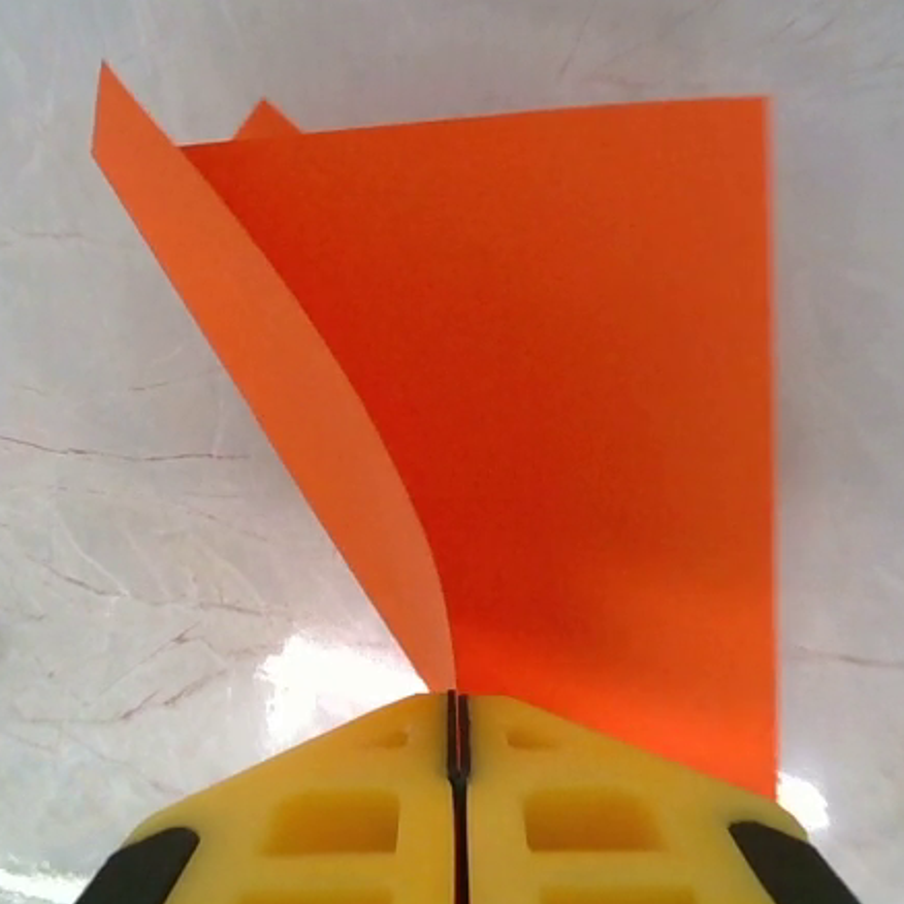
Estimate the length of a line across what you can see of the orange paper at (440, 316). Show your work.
Actual size: about 8.7 cm
Endpoints: (424, 676), (450, 121)
Size in pixels = sqrt((450 - 424)^2 + (676 - 121)^2) = 556 px
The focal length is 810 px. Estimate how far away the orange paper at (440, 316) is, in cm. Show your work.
Depth = focal length * actual size / size in pixels = 810 * 8.7 / 556 = 12.7 cm
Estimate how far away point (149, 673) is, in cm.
14.0
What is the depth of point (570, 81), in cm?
11.5
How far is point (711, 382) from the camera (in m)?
0.120
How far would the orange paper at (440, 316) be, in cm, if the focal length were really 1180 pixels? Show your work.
Depth = focal length * actual size / size in pixels = 1180 * 8.7 / 556 = 18.5 cm
